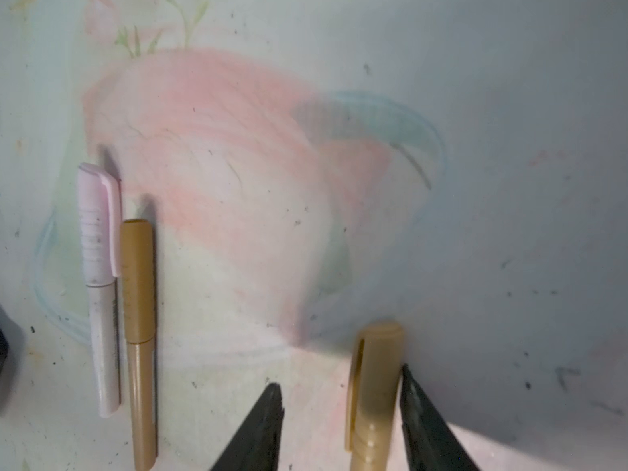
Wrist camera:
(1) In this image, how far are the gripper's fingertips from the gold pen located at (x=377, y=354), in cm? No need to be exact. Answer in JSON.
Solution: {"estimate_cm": 2}
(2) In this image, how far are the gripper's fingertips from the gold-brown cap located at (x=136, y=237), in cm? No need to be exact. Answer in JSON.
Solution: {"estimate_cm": 11}
